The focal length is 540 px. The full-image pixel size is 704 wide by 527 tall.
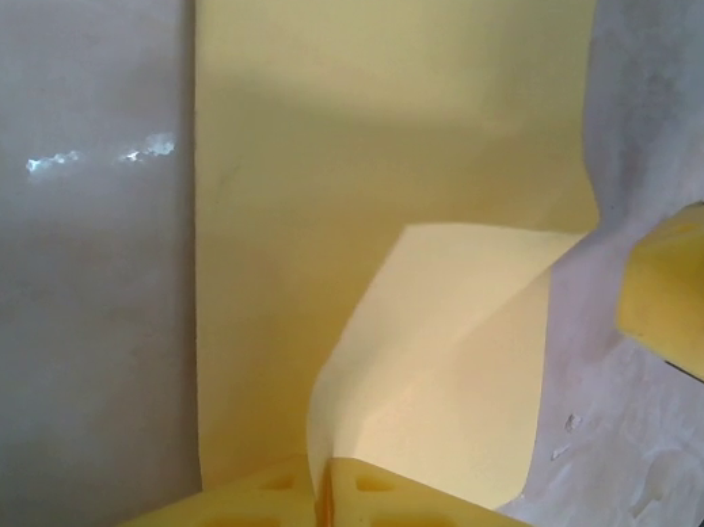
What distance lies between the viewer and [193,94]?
0.077 metres

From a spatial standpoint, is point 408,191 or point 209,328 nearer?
point 209,328

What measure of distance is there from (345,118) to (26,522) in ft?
0.264

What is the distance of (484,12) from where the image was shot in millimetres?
114

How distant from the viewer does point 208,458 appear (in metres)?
0.087

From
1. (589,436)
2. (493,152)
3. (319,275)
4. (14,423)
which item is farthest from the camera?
(589,436)

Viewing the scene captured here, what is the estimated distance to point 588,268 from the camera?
16.1 cm

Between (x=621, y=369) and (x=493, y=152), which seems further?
(x=621, y=369)

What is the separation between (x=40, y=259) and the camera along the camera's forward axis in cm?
6.6

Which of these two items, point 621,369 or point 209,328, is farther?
point 621,369

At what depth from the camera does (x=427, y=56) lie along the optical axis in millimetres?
107

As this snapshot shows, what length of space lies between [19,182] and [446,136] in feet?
0.263

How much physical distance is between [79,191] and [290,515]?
0.051 m

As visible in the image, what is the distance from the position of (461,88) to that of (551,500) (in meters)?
0.134

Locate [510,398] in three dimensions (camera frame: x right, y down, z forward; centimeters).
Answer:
(4.3, 3.7, 14.5)

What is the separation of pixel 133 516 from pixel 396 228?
70 millimetres

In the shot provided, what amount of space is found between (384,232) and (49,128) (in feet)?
0.202

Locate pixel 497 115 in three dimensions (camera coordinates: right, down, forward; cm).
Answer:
(3.2, -3.3, 12.2)

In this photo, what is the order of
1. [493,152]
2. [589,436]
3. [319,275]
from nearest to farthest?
[319,275]
[493,152]
[589,436]

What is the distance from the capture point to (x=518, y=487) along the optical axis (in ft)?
0.511

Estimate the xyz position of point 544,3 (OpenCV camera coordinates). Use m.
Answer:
(0.044, -0.060, 0.126)

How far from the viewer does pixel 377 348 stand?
0.365 ft

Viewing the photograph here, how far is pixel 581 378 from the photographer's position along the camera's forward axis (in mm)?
170
